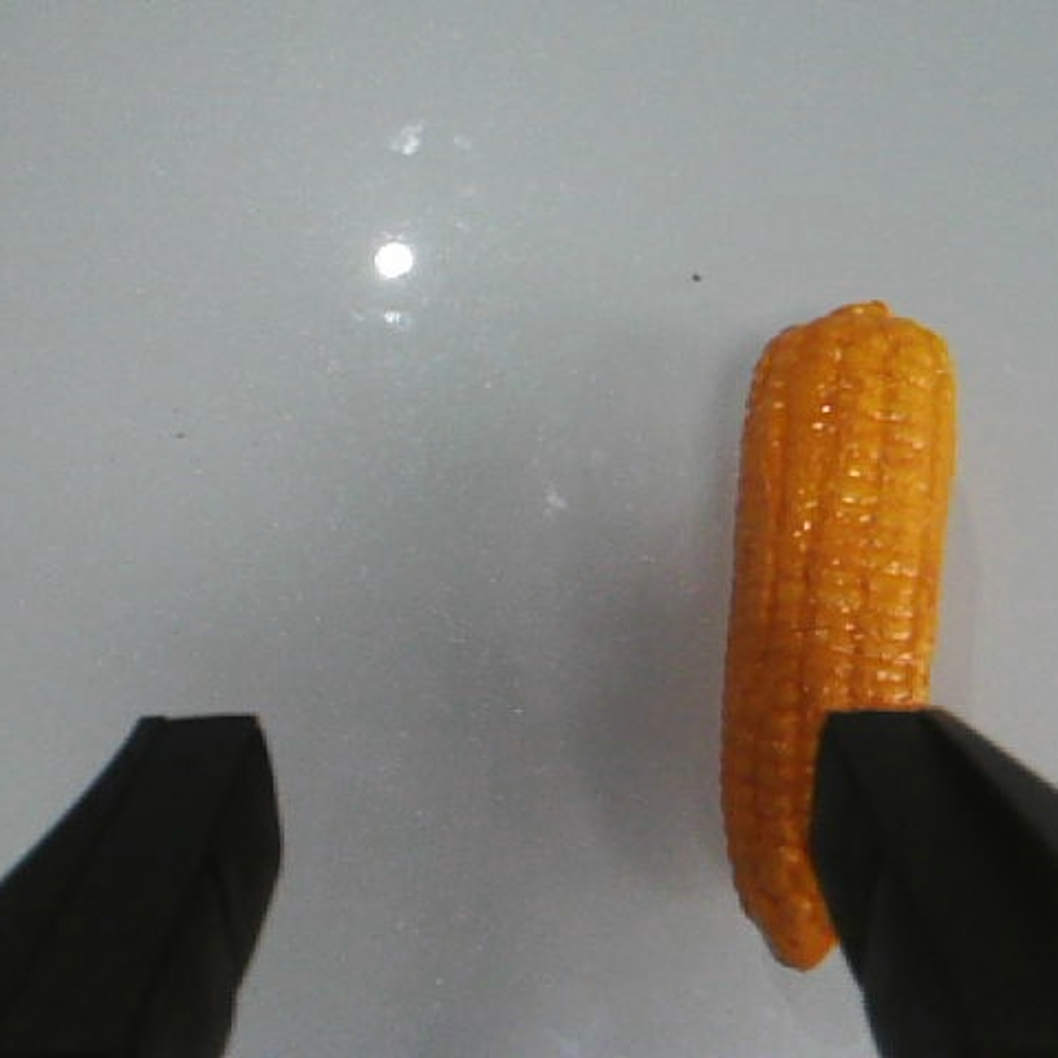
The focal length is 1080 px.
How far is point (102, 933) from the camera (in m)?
0.079
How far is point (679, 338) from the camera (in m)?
0.279
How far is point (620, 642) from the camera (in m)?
0.258
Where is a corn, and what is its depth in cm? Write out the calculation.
Position in the image: (849, 424)
Edge pixels: (792, 964), (864, 304)
Size in the image = sqrt((864 - 792)**2 + (964 - 304)**2) = 664 px
Actual size ~ 13.7 cm
Depth = focal length * actual size / size in the image = 1080 * 13.7 / 664 = 22.3 cm
